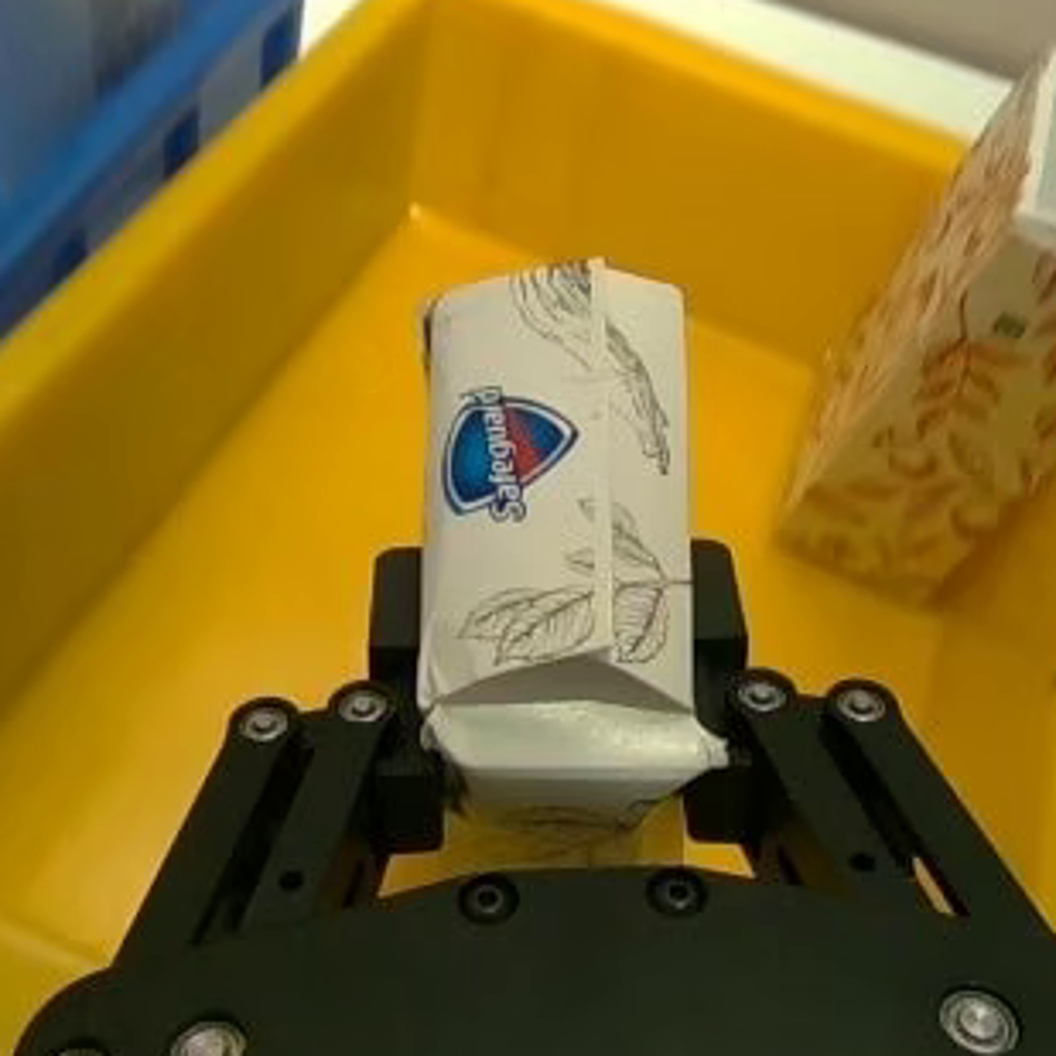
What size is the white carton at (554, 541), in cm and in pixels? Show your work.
Physical span ~ 6.8 cm
Opposite edges: (529, 270), (580, 822)
Apparent span = sqrt((580 - 529)**2 + (822 - 270)**2) = 554 px
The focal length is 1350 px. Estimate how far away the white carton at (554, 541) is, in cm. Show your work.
Depth = focal length * physical span / apparent span = 1350 * 6.8 / 554 = 16.6 cm
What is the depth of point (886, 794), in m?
0.14
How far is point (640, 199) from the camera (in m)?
0.33
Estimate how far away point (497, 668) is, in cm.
15.4
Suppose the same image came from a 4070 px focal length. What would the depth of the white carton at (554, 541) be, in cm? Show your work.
Depth = focal length * physical span / apparent span = 4070 * 6.8 / 554 = 50.0 cm
